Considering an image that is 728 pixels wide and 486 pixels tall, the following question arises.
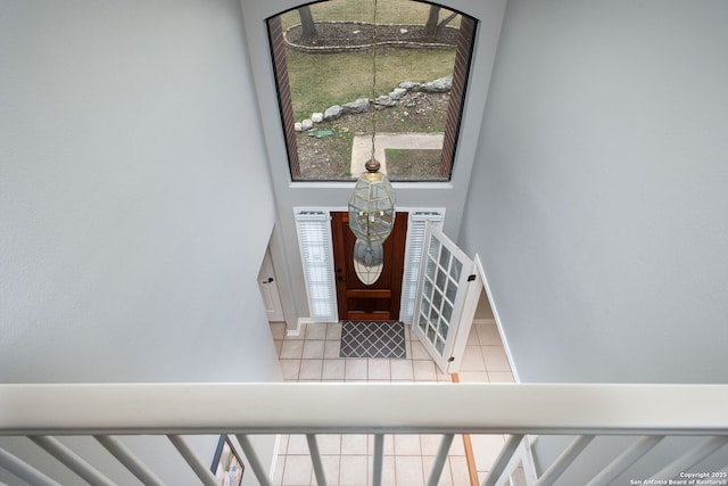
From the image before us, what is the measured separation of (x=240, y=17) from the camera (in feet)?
8.29

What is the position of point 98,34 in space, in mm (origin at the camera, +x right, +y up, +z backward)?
(-845, 662, -1219)

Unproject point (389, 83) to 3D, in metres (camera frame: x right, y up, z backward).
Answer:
(0.19, 1.21, -2.91)

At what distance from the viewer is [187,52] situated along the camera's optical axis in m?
1.75

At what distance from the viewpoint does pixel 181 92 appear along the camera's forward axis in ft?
5.54

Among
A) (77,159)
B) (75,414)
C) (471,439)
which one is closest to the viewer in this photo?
(75,414)

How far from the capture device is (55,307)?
1043 mm

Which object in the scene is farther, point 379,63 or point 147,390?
point 379,63

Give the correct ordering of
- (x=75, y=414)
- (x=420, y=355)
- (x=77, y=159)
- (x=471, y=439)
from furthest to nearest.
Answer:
(x=420, y=355)
(x=471, y=439)
(x=77, y=159)
(x=75, y=414)

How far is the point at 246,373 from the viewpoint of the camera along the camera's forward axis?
2.52 meters

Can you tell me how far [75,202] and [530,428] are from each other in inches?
50.0

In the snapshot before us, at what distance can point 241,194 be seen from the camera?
8.24 ft

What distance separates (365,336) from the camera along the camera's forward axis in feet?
14.3

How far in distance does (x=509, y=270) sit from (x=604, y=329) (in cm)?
93

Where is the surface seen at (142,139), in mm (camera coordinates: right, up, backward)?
(-818, 383, -1417)

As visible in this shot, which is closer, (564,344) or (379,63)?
(564,344)

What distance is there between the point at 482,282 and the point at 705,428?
2.52 m

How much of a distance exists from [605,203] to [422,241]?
2.39 m

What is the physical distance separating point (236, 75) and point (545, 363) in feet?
7.99

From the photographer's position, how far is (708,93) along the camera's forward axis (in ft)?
3.34

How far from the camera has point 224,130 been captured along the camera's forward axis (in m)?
2.21

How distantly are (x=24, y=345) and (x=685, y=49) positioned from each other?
1.95 m
